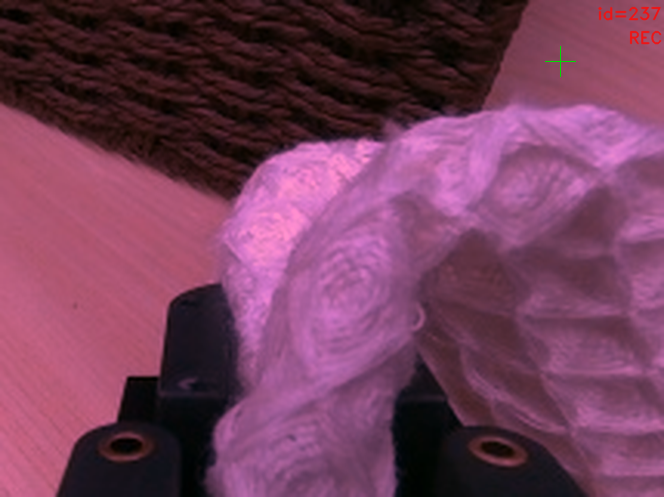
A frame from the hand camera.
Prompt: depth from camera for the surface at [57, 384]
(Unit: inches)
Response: The surface at [57, 384] lies at roughly 6 inches from the camera.

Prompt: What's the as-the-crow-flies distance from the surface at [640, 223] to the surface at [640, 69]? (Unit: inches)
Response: The straight-line distance between the surface at [640, 223] and the surface at [640, 69] is 9 inches.

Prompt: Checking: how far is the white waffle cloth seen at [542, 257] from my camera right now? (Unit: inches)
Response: The distance between the lens and the white waffle cloth seen at [542, 257] is 4 inches.

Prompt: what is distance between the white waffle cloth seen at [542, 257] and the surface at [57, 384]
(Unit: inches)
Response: The distance from the white waffle cloth seen at [542, 257] to the surface at [57, 384] is 5 inches.

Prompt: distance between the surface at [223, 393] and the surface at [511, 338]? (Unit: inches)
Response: The direct distance between the surface at [223, 393] and the surface at [511, 338] works out to 2 inches.

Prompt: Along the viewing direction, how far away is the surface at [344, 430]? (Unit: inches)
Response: The range from the camera to the surface at [344, 430] is 3 inches.

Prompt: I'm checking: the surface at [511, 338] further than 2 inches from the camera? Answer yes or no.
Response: yes

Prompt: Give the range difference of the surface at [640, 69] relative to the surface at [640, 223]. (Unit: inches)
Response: From the viewpoint, the surface at [640, 69] is farther than the surface at [640, 223] by approximately 8 inches.

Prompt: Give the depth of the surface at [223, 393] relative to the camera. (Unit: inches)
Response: The distance between the camera and the surface at [223, 393] comes out to 3 inches.

